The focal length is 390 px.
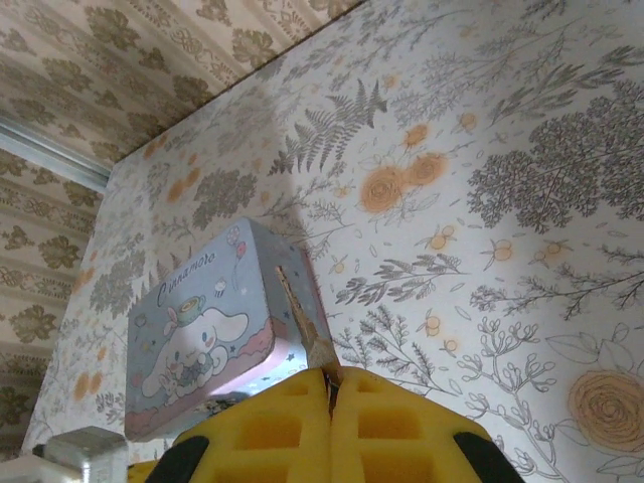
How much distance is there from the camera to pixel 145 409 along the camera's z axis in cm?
31.5

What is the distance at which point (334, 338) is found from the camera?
1.046 feet

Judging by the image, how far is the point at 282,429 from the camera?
0.07 m

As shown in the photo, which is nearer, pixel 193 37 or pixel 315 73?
pixel 315 73

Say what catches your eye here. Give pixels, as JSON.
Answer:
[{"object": "thin key", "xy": [302, 322]}]

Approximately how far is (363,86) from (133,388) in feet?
1.19

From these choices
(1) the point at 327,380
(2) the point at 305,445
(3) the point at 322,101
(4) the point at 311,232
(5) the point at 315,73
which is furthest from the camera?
(5) the point at 315,73

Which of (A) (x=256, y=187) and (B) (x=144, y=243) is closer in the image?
(A) (x=256, y=187)

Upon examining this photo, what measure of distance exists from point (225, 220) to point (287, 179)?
100 mm

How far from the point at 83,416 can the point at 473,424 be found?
0.60m

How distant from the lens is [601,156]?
24.6 cm

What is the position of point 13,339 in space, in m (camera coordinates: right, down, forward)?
(-0.545, 0.172, 0.679)

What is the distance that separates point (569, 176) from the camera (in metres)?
0.25

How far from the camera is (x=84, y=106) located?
680 millimetres

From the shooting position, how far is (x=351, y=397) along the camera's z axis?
7.6 centimetres

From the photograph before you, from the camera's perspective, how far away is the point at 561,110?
27.2 centimetres

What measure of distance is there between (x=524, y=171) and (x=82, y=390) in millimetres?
606

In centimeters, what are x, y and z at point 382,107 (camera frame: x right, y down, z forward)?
(5.7, -13.1, 38.3)
